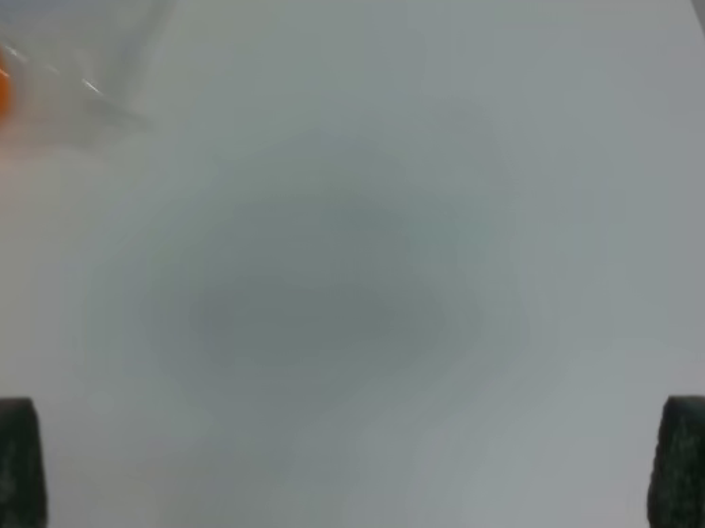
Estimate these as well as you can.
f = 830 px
* **the bag depth (from camera):** 51.8 centimeters
* **distance from camera to point <472, 281>:** 44.3 centimeters
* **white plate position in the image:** White plate not visible
* **point <402, 227> observed depth:** 46.1 centimeters
